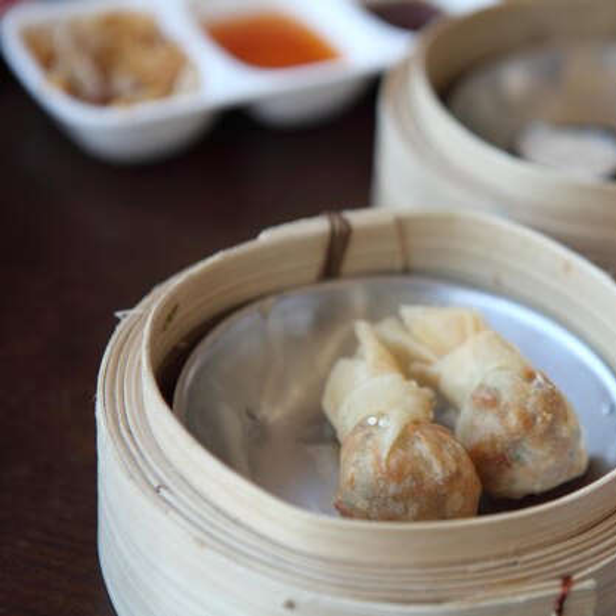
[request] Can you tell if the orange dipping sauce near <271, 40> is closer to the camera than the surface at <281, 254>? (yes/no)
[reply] no
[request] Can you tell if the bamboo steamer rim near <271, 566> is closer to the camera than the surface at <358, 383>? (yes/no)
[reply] yes
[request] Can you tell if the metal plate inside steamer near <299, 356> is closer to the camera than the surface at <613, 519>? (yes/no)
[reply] no
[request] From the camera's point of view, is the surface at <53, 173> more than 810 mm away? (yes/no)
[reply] no
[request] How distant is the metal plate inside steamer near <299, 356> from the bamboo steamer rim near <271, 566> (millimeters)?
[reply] Roughly 89 mm.
